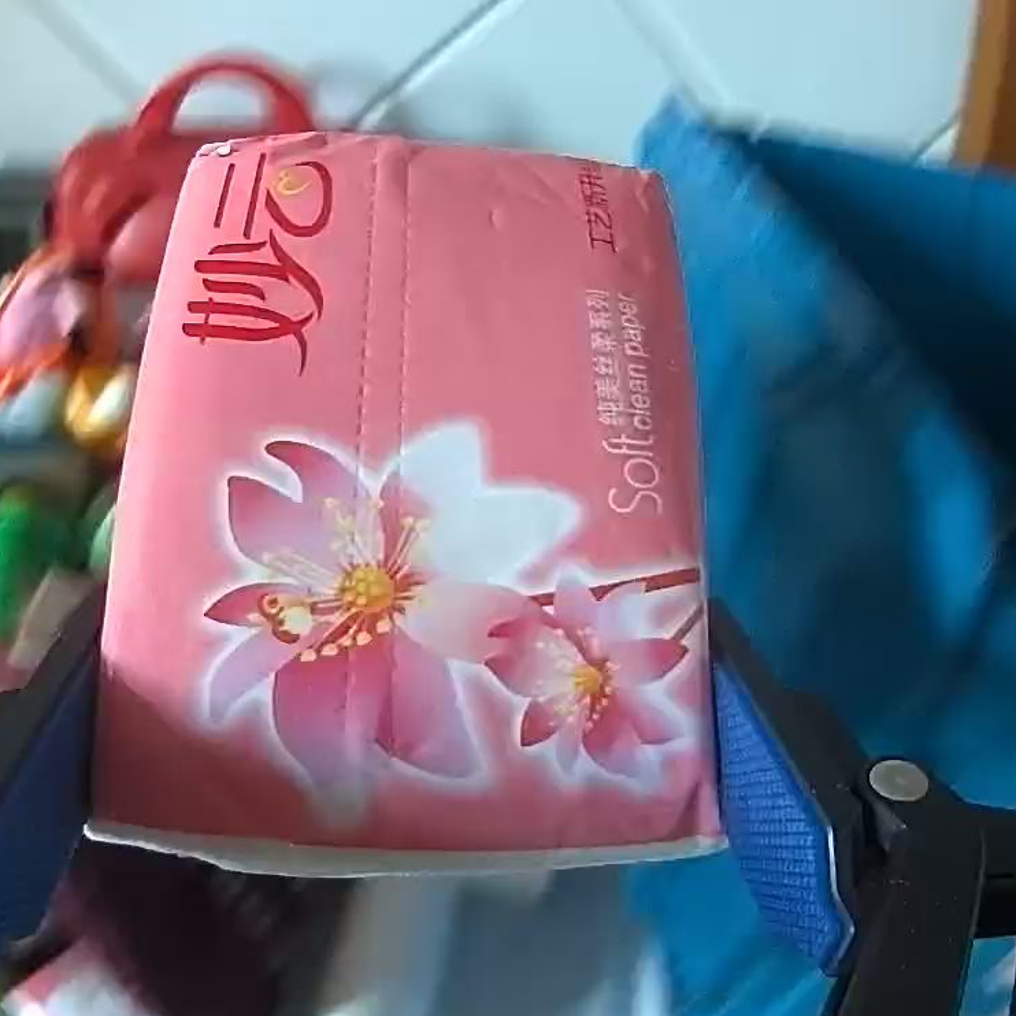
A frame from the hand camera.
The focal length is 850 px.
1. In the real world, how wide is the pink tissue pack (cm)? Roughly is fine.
8cm
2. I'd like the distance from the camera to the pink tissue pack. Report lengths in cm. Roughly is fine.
10cm
